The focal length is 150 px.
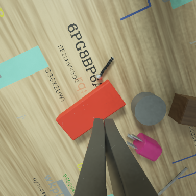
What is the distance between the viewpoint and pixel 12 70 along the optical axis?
194mm

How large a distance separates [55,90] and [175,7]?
0.18 metres

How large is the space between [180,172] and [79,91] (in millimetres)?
202

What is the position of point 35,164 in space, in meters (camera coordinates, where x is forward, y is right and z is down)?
(0.229, -0.097, 0.104)

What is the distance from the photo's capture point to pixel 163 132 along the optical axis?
0.22m

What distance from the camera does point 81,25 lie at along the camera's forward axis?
18.2 centimetres

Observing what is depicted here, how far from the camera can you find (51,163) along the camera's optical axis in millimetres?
229

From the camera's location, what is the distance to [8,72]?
0.638ft

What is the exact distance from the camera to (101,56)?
0.19 m

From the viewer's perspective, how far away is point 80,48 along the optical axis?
188 mm

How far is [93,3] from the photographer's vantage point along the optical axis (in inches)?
6.93

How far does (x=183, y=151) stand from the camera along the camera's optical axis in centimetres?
22.6

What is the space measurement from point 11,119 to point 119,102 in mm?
155

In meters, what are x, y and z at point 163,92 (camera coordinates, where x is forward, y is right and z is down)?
(0.204, 0.090, -0.007)

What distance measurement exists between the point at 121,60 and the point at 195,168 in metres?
0.20

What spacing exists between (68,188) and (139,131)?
0.15 meters

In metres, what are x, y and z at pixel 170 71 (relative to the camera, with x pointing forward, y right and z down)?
(0.197, 0.095, -0.035)
